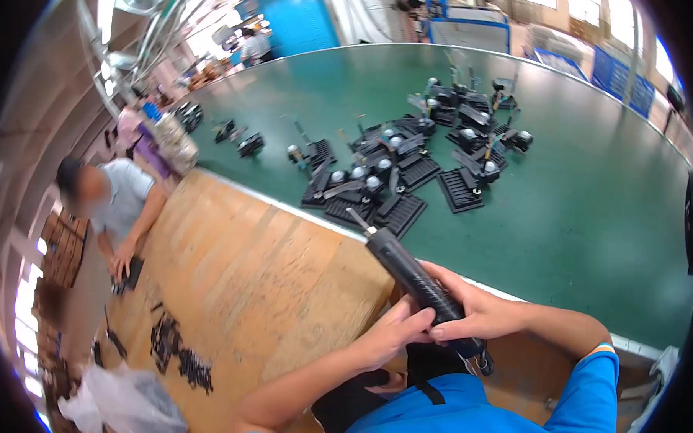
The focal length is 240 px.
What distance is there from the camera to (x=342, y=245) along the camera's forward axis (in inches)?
17.02

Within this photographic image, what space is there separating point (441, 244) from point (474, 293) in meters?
0.194

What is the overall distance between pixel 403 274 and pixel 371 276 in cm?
14.3

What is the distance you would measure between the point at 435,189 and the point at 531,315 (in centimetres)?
34.2

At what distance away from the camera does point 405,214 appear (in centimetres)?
44.9

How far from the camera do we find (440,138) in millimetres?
564

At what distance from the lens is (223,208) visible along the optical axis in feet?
2.022

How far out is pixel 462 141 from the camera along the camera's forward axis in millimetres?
506

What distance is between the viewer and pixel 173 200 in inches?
30.65

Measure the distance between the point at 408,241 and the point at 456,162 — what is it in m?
0.241

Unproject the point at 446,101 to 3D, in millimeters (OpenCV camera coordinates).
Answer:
(311, -358, 621)

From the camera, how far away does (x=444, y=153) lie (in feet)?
1.752

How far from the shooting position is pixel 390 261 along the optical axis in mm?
246

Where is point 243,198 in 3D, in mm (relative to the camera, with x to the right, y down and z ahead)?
(-289, -51, 615)

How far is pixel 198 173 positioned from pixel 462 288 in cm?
100.7

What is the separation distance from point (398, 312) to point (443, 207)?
0.924 feet

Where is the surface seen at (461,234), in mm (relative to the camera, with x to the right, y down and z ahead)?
(216, 32, 403)

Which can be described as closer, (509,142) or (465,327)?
(465,327)

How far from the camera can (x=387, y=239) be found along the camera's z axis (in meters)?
0.253
